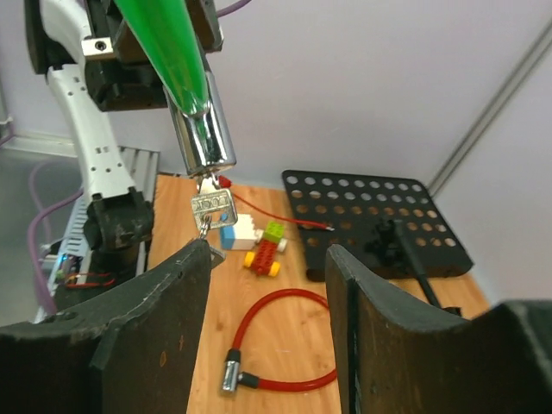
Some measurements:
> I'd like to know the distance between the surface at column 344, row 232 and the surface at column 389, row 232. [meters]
0.089
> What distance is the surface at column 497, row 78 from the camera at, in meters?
0.809
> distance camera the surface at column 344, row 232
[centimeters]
75.4
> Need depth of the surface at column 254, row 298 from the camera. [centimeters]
63.0
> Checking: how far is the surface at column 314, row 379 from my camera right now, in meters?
0.558
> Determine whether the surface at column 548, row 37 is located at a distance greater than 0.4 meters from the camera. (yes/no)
Yes
